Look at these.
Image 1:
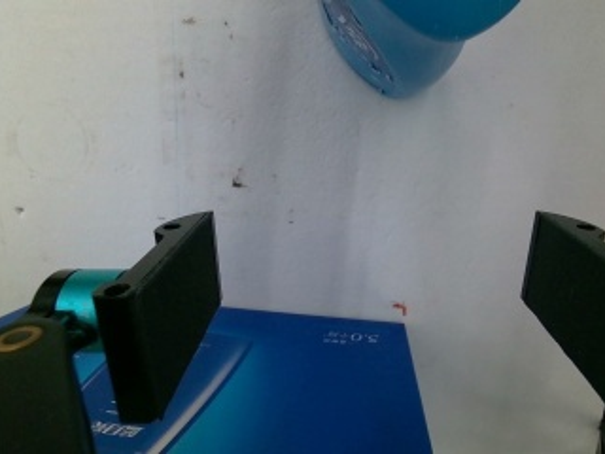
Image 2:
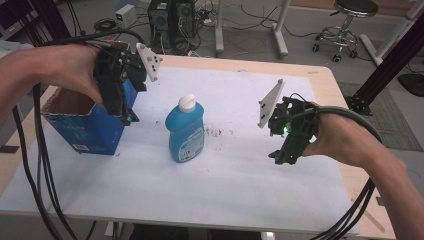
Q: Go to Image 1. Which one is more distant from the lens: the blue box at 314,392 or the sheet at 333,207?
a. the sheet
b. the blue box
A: a. the sheet
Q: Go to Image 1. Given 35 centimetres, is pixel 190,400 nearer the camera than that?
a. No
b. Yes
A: b. Yes
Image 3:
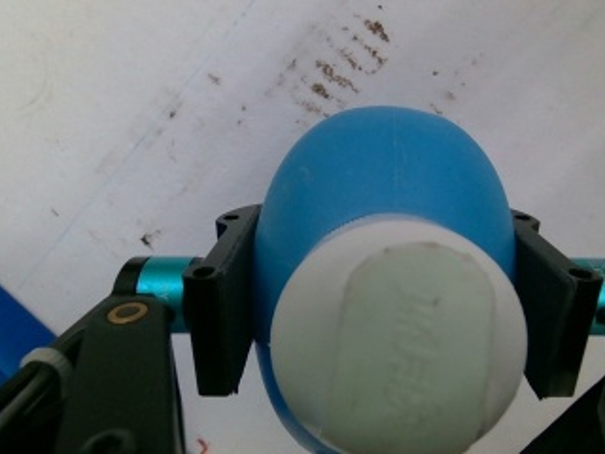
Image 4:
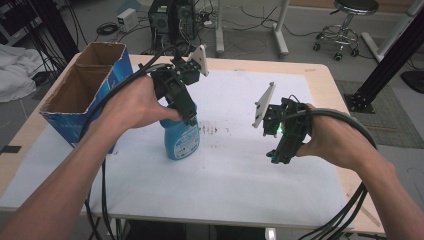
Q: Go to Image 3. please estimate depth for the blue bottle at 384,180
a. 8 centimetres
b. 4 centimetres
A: a. 8 centimetres
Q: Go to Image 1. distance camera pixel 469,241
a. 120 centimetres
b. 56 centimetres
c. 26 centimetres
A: c. 26 centimetres
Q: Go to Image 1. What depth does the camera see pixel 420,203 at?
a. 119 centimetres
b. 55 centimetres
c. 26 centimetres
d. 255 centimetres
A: c. 26 centimetres
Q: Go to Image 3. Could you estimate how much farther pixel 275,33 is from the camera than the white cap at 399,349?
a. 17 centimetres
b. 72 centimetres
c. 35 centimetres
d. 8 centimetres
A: a. 17 centimetres
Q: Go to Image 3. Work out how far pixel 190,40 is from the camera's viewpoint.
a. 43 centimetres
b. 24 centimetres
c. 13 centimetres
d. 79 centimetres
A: b. 24 centimetres
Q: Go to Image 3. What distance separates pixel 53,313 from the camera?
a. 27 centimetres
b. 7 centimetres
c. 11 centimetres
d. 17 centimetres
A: a. 27 centimetres
